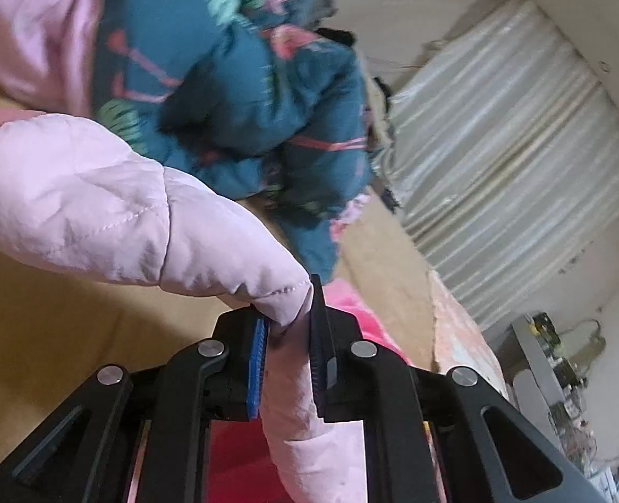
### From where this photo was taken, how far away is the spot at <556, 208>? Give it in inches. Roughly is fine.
85 in

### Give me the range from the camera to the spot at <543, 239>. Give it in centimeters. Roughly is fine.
227 cm

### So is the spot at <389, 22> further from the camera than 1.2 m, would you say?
yep

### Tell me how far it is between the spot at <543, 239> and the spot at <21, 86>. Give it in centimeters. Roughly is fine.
311 cm

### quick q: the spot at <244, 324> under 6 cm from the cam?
nope

